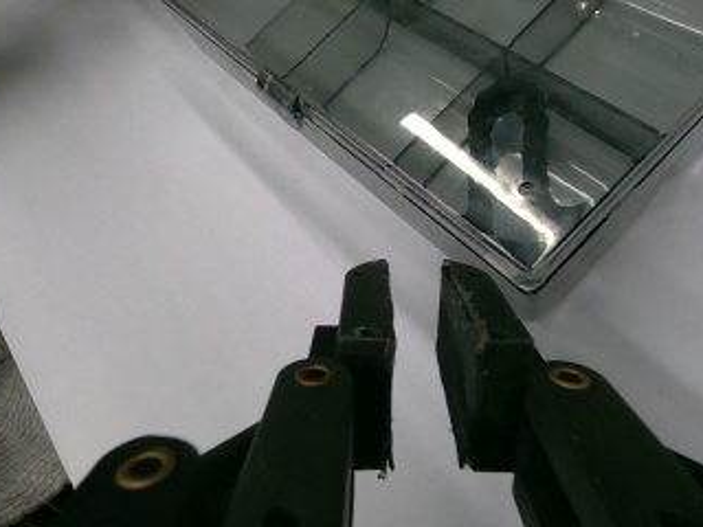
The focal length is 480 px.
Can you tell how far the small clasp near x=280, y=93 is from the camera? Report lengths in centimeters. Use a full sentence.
The depth of the small clasp near x=280, y=93 is 14.7 centimeters.
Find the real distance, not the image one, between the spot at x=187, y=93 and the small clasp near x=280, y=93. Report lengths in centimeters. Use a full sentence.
Measured point to point, the spot at x=187, y=93 and the small clasp near x=280, y=93 are 10.4 centimeters apart.
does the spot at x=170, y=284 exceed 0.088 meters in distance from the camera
yes
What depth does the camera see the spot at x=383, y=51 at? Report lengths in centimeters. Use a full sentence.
Relative to the camera, the spot at x=383, y=51 sits at a depth of 19.7 centimeters.
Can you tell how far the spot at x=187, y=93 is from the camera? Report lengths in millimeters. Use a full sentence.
The z-distance from the camera to the spot at x=187, y=93 is 230 millimeters.
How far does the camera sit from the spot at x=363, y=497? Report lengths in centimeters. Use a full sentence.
Looking through the camera, the spot at x=363, y=497 is about 14.4 centimeters away.
